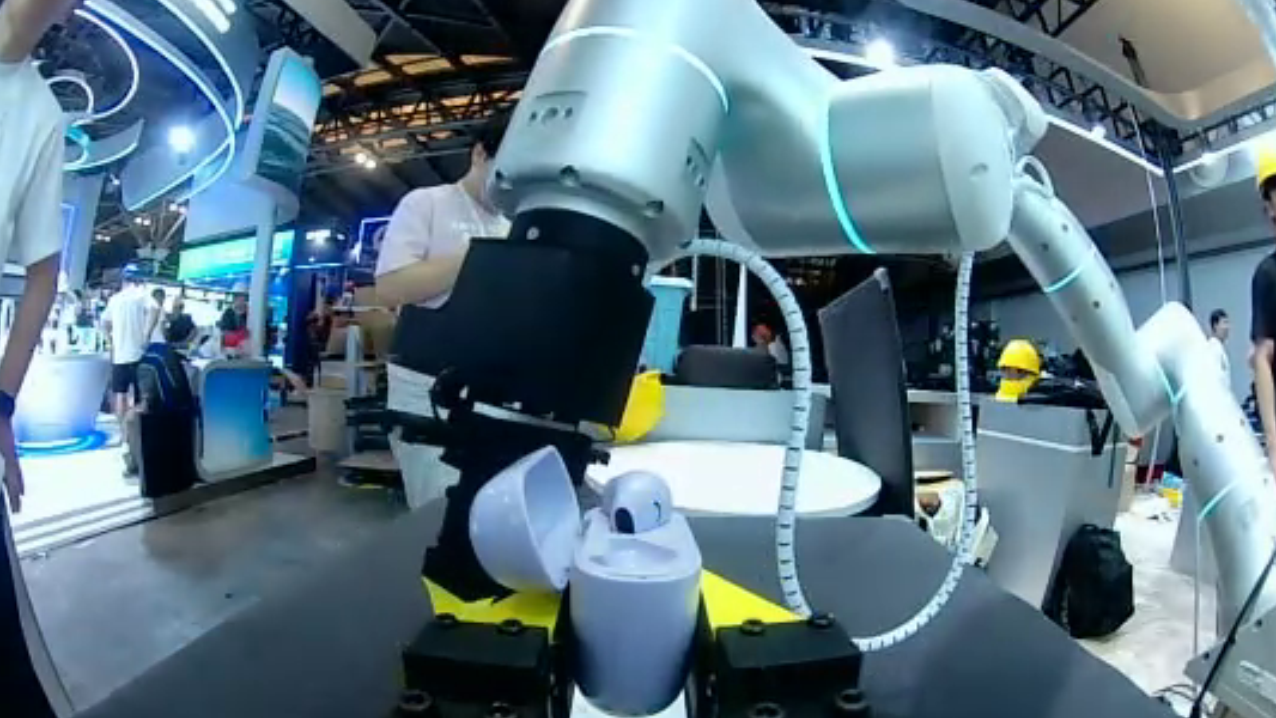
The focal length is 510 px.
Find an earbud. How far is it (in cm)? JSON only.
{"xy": [638, 499], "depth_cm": 9.9}
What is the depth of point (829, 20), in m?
2.63
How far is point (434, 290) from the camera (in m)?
1.06
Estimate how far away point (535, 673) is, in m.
0.07
